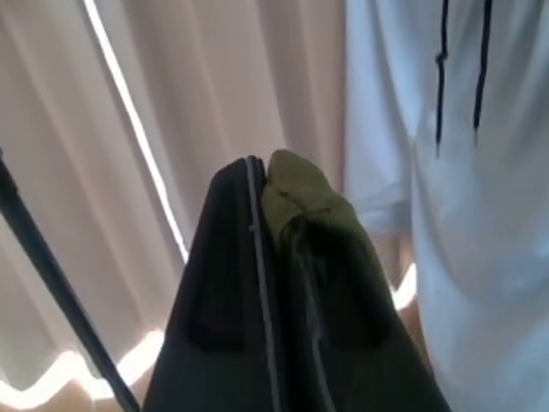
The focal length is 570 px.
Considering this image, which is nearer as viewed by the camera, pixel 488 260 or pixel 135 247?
pixel 488 260

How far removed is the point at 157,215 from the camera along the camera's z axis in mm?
841

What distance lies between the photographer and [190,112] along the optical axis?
73.2 cm

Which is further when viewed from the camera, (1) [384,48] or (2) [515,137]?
(1) [384,48]

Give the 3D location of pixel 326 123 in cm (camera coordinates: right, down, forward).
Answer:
(7.0, -11.6, 79.8)

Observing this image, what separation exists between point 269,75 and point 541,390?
17.75 inches

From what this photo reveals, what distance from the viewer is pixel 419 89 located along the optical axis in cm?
62.8

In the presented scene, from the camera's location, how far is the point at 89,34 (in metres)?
0.62

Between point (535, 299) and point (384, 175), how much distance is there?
0.34 m

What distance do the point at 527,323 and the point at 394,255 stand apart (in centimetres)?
55.4

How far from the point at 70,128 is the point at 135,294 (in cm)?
36.3

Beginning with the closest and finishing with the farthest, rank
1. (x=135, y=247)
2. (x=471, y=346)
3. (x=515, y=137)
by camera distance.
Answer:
1. (x=515, y=137)
2. (x=471, y=346)
3. (x=135, y=247)

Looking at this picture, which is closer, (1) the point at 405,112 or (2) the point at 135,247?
(1) the point at 405,112

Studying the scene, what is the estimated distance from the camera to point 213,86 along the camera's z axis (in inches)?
28.14

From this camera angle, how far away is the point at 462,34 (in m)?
0.45

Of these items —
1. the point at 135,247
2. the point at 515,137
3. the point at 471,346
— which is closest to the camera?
the point at 515,137

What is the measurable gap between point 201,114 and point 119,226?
22.6cm

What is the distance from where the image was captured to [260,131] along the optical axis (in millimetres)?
778

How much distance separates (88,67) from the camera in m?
0.65

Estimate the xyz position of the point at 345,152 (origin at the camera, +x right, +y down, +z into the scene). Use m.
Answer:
(0.098, -0.076, 0.814)

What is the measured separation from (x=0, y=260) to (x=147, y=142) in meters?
0.31

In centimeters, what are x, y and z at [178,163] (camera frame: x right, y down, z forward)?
(-13.4, -6.0, 78.2)

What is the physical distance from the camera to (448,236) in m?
0.59
